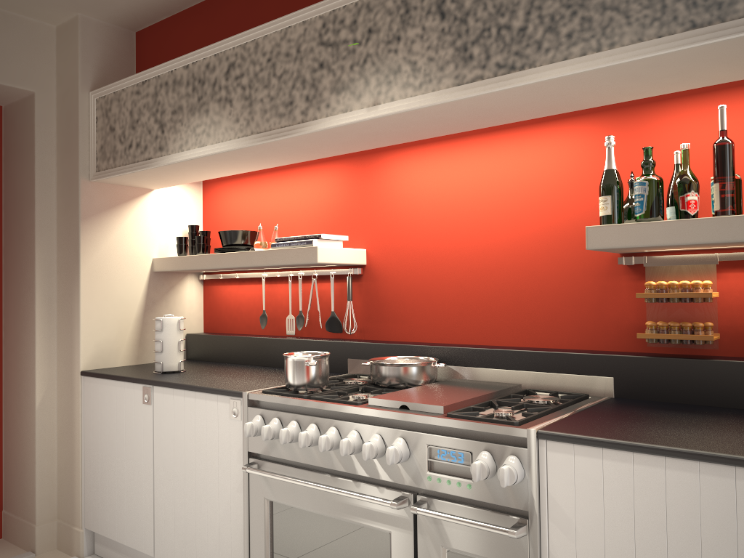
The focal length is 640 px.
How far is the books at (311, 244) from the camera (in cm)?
334.5
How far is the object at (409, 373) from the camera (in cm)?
282.7
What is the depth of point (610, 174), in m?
2.281
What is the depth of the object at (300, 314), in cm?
360.1
